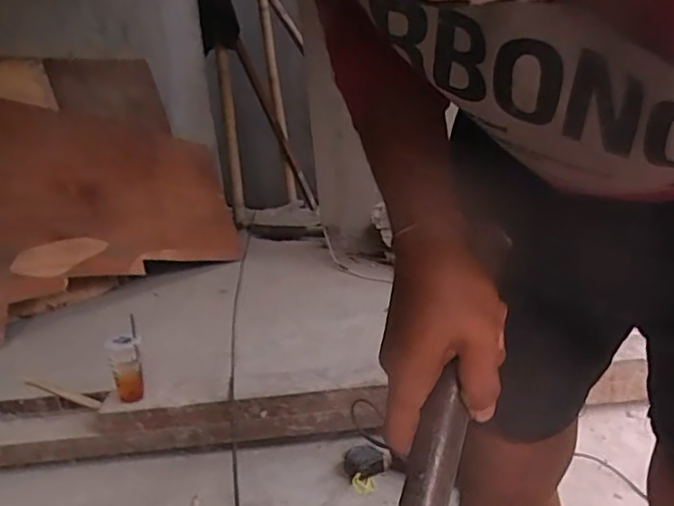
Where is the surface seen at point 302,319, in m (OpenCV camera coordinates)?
(-0.137, 0.265, 2.341)

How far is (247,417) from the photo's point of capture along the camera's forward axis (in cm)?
132.9

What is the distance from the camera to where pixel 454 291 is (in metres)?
0.36

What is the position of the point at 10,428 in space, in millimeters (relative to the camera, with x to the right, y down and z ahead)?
(-827, 444, 1502)

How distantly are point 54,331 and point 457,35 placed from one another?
91.98 inches

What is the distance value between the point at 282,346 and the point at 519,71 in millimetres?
1948

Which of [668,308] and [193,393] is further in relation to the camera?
[193,393]

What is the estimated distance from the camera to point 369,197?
2.98 m

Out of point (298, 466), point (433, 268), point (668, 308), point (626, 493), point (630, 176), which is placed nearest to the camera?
point (630, 176)

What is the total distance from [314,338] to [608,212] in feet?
5.97

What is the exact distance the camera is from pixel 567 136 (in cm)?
26.7

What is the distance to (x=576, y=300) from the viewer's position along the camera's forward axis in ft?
1.69

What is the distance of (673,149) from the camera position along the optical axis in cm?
23.2

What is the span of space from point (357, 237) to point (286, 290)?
0.56 meters

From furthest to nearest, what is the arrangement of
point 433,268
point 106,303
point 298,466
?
point 106,303, point 298,466, point 433,268

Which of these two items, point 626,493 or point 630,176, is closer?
point 630,176

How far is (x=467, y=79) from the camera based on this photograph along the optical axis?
275 mm

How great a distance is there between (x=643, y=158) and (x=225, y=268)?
256.2 cm

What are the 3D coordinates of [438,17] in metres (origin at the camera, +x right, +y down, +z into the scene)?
(0.046, -0.105, 0.265)

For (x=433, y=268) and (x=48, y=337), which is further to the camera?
(x=48, y=337)

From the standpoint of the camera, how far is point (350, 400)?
133.3 cm

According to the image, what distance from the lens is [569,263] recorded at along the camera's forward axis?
0.52 metres

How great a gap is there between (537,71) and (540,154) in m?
0.06
